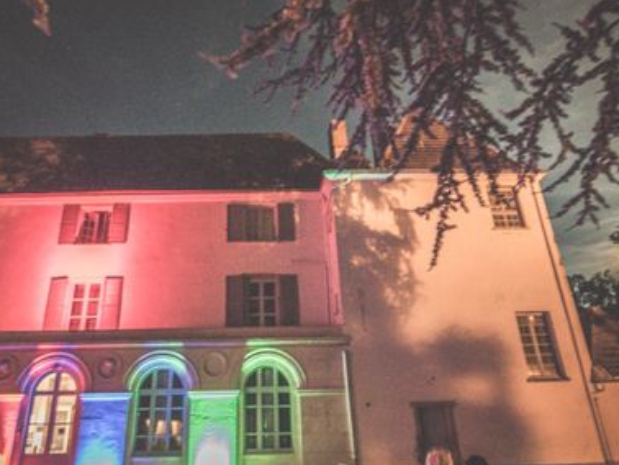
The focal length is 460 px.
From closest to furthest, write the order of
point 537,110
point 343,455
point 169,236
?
1. point 537,110
2. point 343,455
3. point 169,236

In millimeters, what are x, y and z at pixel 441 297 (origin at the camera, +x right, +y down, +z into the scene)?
(3964, 1954, 14675)

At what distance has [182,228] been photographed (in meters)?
15.7

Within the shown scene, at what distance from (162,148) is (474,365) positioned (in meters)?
14.3

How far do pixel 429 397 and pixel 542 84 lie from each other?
11.5m

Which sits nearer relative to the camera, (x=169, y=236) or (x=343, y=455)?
(x=343, y=455)

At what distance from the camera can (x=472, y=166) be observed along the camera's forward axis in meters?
3.90

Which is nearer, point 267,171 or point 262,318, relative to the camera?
point 262,318

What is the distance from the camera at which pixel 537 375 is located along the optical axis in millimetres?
14250

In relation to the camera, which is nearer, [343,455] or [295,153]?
[343,455]

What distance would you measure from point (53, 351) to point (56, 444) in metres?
3.34

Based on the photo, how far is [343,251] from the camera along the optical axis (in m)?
14.8

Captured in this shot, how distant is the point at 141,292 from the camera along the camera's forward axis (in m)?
14.8

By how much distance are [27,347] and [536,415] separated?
48.3 ft

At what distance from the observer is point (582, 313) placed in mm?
16868

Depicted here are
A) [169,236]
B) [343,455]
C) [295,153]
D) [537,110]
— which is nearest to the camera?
[537,110]

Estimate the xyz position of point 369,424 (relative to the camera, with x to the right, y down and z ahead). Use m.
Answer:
(1.60, 5.35, 13.29)

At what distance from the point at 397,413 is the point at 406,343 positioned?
199 cm

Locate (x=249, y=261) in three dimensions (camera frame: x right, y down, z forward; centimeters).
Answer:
(-208, 95, 1561)

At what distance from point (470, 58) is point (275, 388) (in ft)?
39.2

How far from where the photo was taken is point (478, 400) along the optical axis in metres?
13.8

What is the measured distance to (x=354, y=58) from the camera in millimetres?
3805

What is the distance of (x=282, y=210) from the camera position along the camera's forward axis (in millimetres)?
16398
